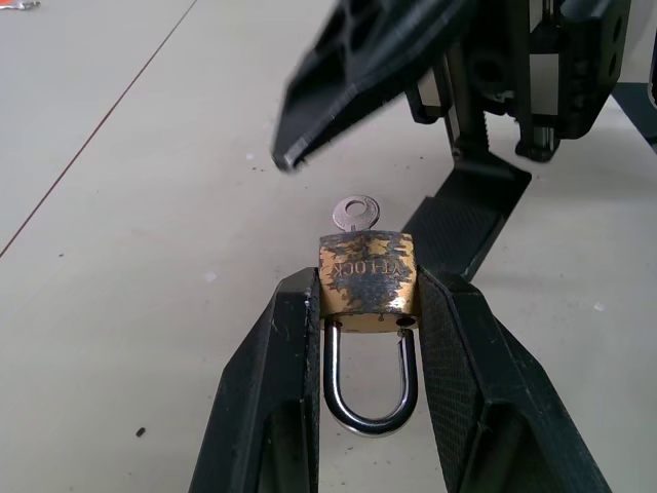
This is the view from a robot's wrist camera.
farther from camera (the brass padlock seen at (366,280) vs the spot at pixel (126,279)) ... spot at pixel (126,279)
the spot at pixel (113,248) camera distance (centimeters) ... 19.6
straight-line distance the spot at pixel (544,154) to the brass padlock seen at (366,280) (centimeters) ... 7.7
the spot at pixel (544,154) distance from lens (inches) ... 5.0
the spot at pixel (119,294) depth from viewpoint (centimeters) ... 17.9
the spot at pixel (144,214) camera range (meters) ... 0.211
